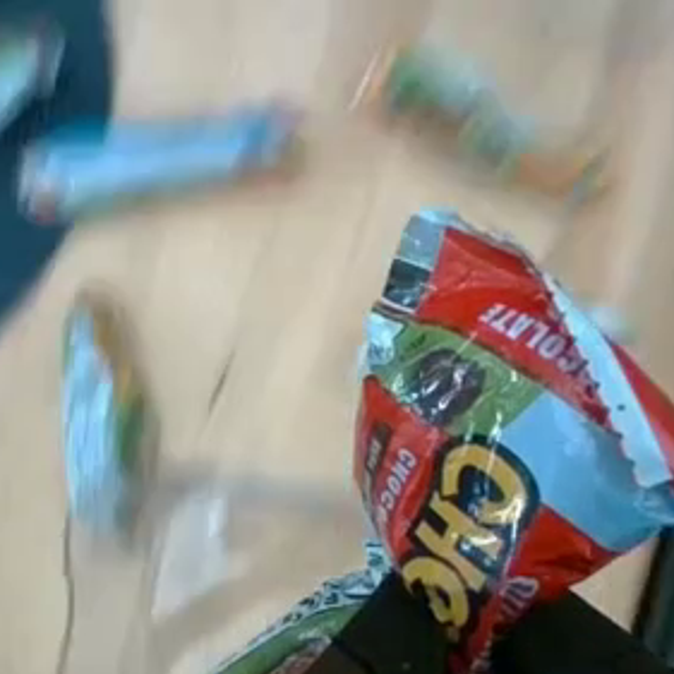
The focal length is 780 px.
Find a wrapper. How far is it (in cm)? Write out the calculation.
Pixel: (99, 166)
Edges: (21, 185), (298, 117)
Size in the image = √((298 − 21)² + (185 − 117)²) = 285 px
True size ≈ 14.0 cm
Depth = focal length × true size ÷ size in the image = 780 × 14.0 ÷ 285 = 38.3 cm
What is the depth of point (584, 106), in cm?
41.0
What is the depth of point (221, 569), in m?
0.384
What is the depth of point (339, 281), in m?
0.395
